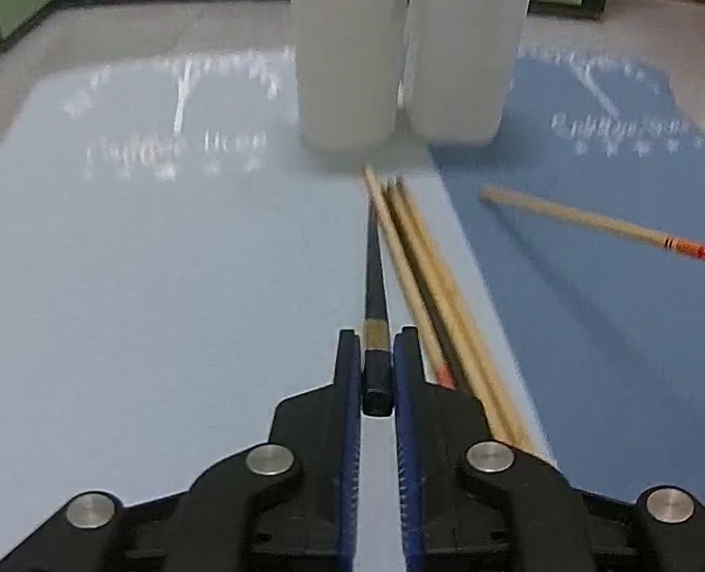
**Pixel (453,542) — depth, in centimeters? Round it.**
7 centimeters

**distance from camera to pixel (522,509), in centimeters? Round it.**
7 centimeters

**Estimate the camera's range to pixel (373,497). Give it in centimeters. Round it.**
22 centimeters

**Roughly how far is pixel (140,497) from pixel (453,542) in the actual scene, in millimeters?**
189 millimeters

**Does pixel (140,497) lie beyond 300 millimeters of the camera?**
no

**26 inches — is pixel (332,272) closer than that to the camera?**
yes

